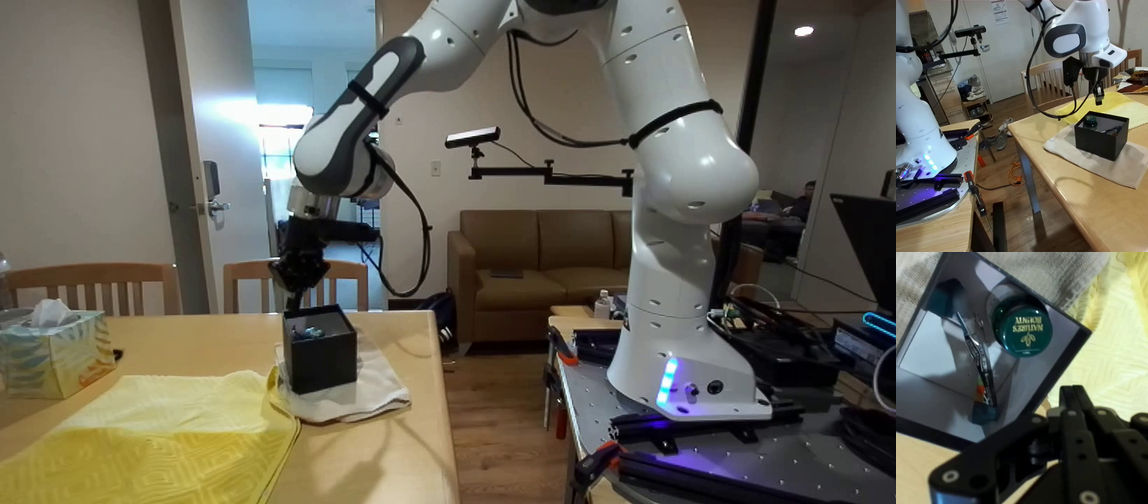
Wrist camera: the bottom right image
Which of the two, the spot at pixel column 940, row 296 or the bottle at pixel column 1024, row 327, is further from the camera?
the spot at pixel column 940, row 296
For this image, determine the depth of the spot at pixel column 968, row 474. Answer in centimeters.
8.7 centimeters
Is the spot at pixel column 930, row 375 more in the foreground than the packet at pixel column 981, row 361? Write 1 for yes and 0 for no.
0
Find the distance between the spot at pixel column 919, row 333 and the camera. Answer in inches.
11.1 inches
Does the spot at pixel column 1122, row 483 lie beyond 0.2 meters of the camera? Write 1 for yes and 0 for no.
0
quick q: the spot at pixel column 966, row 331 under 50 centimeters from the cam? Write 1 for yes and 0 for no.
1
